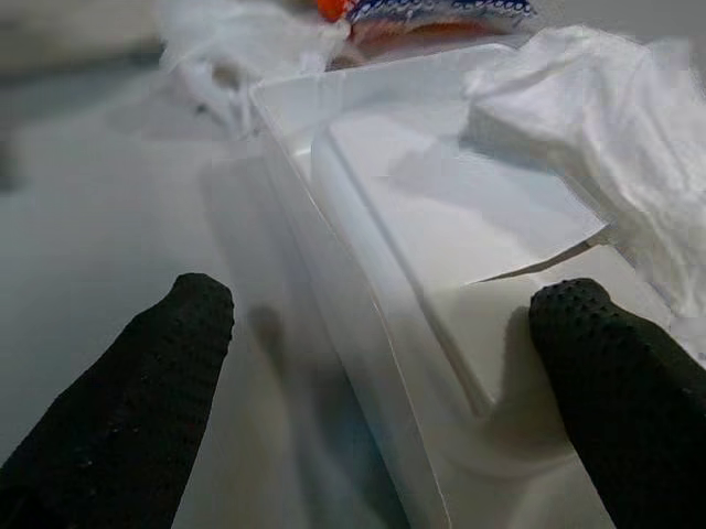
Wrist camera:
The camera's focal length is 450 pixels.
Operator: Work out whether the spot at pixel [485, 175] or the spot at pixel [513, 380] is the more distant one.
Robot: the spot at pixel [485, 175]
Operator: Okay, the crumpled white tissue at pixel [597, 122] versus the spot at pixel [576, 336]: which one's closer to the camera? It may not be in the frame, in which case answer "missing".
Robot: the spot at pixel [576, 336]
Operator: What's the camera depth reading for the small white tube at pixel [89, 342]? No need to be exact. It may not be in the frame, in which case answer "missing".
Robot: missing
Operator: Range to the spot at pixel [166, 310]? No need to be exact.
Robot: ~78 mm
